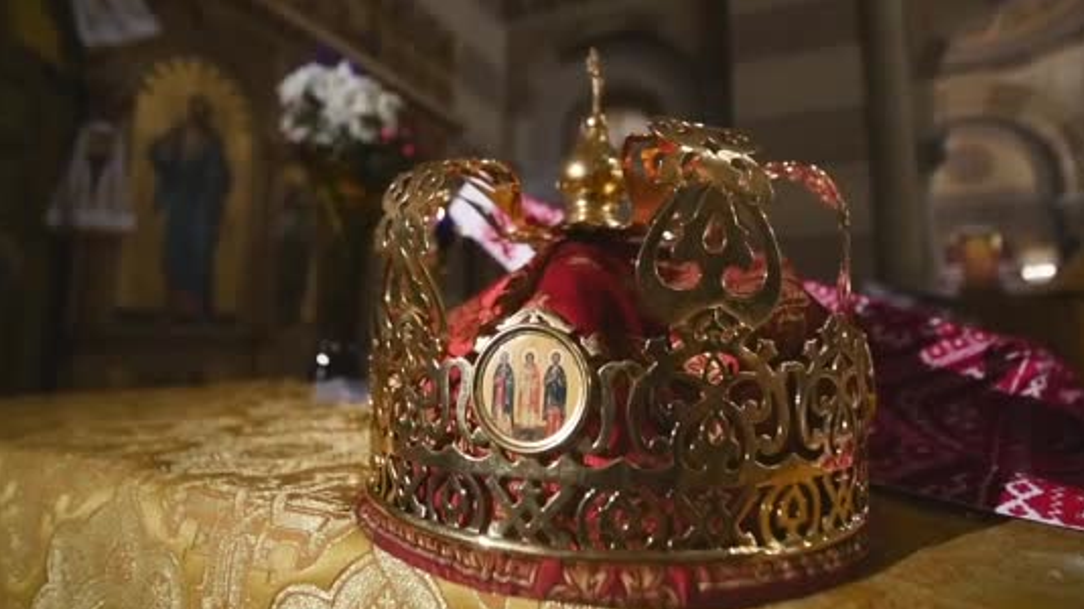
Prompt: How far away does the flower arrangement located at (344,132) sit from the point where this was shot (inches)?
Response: 64.0 inches

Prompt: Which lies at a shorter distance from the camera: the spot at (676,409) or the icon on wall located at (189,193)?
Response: the spot at (676,409)

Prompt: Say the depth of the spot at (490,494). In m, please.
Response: 0.686 metres

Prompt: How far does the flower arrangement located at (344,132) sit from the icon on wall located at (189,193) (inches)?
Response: 71.0 inches

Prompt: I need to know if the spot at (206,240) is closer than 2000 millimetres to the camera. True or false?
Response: false

